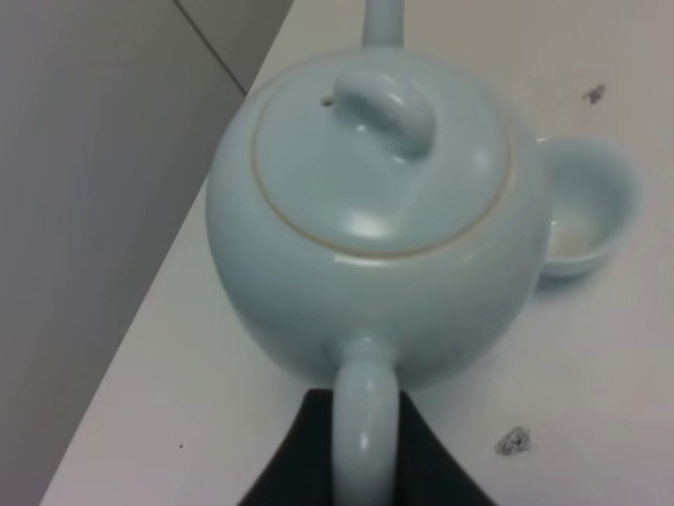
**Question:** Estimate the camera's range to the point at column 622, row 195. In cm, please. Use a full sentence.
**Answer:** The camera is separated from the point at column 622, row 195 by 24.9 centimetres.

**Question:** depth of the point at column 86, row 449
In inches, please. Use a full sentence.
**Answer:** The estimated depth of the point at column 86, row 449 from the camera is 12.0 inches.

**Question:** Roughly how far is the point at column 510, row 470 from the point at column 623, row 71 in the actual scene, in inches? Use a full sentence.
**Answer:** Between the point at column 510, row 470 and the point at column 623, row 71, the distance is 7.2 inches.

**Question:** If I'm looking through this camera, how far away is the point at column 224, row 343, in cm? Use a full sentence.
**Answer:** The depth of the point at column 224, row 343 is 30.3 centimetres.

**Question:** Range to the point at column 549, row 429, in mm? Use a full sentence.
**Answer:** In this image, the depth of the point at column 549, row 429 is roughly 237 millimetres.

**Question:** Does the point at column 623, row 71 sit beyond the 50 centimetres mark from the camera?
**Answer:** Nope

